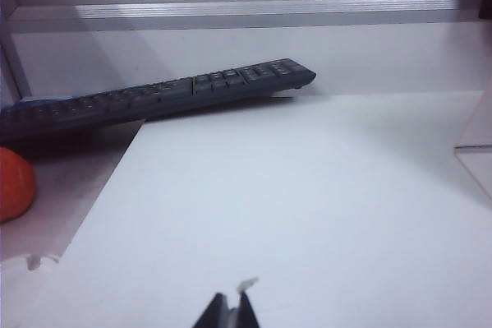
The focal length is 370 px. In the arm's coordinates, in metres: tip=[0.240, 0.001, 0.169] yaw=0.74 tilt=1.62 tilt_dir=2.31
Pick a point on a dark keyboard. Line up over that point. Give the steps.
Dark keyboard: at (155, 93)
Where the gripper would land: below the picture
Offset right in the picture ~ -0.134 m
Offset up in the picture ~ 0.368 m
Picture right, in the arm's axes = (cos(yaw), sin(yaw)) = (cos(0.74), sin(0.74)) = (0.738, 0.674)
Picture up, in the arm's axes = (-sin(yaw), cos(yaw)) = (-0.674, 0.738)
Move = offset right * picture right + offset up * picture up = -0.134 * (0.738, 0.674) + 0.368 * (-0.674, 0.738) = (-0.347, 0.181) m
Goal = tip + move = (0.240, 0.001) + (-0.347, 0.181) = (-0.107, 0.182) m
Length of the move = sqrt((-0.347)**2 + 0.181**2) = 0.391 m
Already lined up (within 0.02 m)? 0.391 >= 0.02, so no
